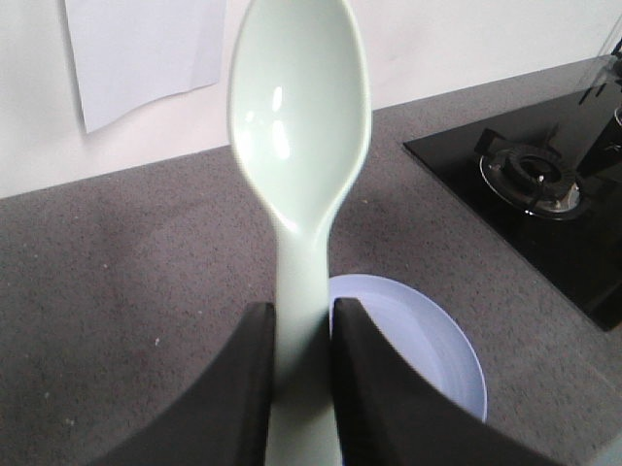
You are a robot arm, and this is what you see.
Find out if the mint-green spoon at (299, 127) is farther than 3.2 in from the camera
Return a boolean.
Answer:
True
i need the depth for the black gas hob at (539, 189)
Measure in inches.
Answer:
28.7 in.
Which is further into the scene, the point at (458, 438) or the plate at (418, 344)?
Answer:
The plate at (418, 344).
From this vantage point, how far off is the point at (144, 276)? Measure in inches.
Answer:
21.7 in.
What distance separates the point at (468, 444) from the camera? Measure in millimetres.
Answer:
63 mm.
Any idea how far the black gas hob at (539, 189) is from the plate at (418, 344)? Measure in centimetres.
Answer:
34.9 cm.
